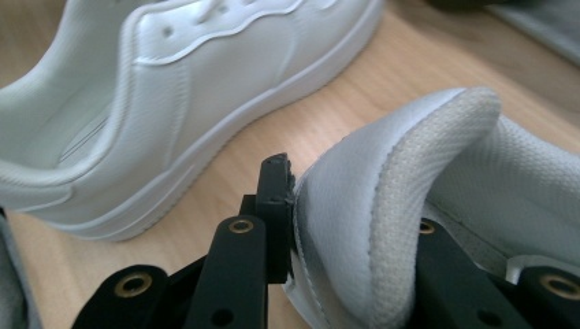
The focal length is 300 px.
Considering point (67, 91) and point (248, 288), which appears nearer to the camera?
point (248, 288)

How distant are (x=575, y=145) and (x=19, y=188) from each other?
0.968 feet

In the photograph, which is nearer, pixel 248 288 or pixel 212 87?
pixel 248 288

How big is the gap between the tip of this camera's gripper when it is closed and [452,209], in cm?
6.3

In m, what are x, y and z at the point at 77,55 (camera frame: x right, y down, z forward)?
(-0.111, -0.058, 0.155)

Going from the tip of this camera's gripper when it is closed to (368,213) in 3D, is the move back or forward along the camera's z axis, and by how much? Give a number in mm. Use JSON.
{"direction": "back", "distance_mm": 48}

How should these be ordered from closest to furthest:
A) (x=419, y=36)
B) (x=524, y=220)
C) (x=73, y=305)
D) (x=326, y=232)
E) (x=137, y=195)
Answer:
1. (x=326, y=232)
2. (x=524, y=220)
3. (x=137, y=195)
4. (x=73, y=305)
5. (x=419, y=36)

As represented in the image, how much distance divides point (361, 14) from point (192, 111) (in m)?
0.130

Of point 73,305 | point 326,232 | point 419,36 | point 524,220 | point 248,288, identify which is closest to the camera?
point 248,288

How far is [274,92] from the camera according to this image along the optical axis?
186 millimetres

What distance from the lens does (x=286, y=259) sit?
85 mm

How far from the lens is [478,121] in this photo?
7.3 centimetres

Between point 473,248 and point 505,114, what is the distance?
0.389 ft

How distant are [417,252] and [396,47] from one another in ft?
0.658

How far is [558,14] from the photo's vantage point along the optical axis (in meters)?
0.215

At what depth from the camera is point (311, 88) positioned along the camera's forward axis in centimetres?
21.0

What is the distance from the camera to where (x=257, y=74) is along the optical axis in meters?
0.166

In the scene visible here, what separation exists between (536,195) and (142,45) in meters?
0.147

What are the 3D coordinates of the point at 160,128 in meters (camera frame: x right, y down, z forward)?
(-0.060, -0.017, 0.139)

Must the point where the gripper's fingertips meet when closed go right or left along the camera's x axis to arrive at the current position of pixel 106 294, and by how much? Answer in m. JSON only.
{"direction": "left", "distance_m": 0.044}

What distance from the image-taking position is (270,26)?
15.6 centimetres

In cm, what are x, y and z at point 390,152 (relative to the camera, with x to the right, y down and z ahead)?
(2.3, -0.3, 6.6)

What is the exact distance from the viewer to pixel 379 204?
0.208ft

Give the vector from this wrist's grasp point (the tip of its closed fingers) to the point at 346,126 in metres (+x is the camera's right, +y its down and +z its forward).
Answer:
(0.031, -0.035, 0.092)

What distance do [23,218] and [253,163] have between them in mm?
167

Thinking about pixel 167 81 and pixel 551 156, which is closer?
pixel 551 156

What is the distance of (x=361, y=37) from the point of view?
21.0 centimetres
